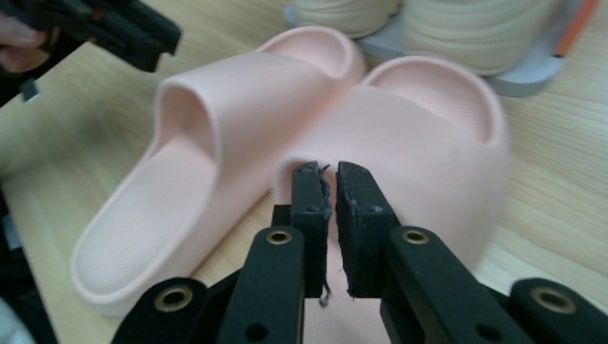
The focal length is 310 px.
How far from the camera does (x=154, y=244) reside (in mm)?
195

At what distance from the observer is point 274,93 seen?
182mm

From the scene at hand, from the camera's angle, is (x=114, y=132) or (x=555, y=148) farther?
(x=114, y=132)

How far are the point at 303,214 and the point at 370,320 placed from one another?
11.6cm

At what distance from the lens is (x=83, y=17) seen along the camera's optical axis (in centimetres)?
18.7

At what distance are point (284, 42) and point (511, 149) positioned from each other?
0.594ft

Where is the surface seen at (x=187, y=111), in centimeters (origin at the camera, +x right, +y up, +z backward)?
(-8.4, 4.4, -22.4)

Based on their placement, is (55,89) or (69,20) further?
(55,89)

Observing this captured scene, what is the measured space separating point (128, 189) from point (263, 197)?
95mm

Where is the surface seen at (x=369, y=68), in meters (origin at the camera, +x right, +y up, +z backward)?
(0.055, 0.087, -0.261)

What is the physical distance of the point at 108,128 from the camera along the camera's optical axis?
317 mm

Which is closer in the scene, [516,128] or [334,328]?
[334,328]

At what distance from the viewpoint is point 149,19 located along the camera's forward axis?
23.0 centimetres

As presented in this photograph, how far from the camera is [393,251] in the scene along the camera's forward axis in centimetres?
7.0

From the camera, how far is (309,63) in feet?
0.66

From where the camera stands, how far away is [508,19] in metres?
0.18

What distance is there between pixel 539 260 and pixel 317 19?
21.8 centimetres

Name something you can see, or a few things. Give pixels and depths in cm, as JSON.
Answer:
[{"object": "strap", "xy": [423, 135], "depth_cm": 14.9}]
